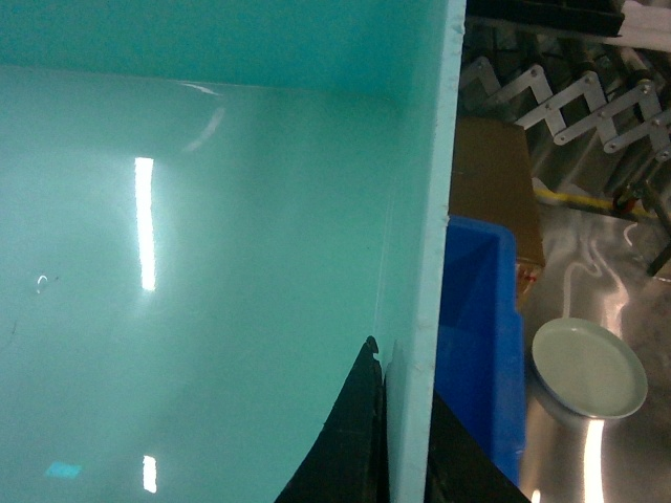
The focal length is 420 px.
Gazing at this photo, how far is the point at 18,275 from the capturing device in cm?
18.0

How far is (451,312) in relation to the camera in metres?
0.514

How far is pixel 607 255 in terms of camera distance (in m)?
0.962

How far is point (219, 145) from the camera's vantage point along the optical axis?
186mm

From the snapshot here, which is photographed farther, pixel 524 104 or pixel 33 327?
pixel 524 104

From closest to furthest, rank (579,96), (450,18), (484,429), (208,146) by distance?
(450,18) < (208,146) < (484,429) < (579,96)

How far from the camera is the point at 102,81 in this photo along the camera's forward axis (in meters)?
0.198

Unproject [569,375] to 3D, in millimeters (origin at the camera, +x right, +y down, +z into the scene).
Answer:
(397, 203, 734)

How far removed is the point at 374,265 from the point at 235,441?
85mm

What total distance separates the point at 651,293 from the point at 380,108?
3.166 ft

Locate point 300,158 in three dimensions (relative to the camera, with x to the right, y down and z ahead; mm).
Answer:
(-19, -44, 183)

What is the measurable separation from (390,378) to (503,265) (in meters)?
0.361

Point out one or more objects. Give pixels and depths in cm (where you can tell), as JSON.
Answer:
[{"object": "brown cardboard box", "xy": [494, 188]}, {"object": "pale round plate", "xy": [587, 370], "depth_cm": 74.5}]

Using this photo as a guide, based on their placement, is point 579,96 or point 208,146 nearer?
point 208,146

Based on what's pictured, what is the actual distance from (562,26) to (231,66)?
1066mm

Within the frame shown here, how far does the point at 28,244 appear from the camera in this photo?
183 mm

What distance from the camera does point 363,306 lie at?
0.165m

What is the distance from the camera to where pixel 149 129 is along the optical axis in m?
0.190
